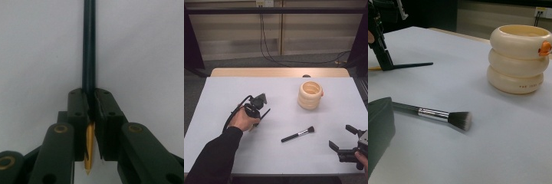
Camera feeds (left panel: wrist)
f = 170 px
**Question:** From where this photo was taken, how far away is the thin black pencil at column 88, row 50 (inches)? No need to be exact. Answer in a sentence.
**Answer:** The z-distance from the camera to the thin black pencil at column 88, row 50 is 4 inches.

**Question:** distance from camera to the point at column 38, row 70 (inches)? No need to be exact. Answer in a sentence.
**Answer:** The photo places the point at column 38, row 70 at a depth of 4 inches.

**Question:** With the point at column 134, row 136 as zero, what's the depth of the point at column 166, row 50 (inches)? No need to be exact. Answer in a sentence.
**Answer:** With the point at column 134, row 136 set to zero depth, the point at column 166, row 50 sits at 2 inches.

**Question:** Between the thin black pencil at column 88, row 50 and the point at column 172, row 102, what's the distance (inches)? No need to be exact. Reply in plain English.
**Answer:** Straight-line distance, the thin black pencil at column 88, row 50 to the point at column 172, row 102: 3 inches.

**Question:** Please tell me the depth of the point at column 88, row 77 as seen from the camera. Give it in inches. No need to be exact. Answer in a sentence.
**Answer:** The point at column 88, row 77 has a depth from the camera of 4 inches.

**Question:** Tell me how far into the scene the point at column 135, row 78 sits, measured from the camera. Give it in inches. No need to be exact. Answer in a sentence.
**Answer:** The distance from the camera to the point at column 135, row 78 is 4 inches.

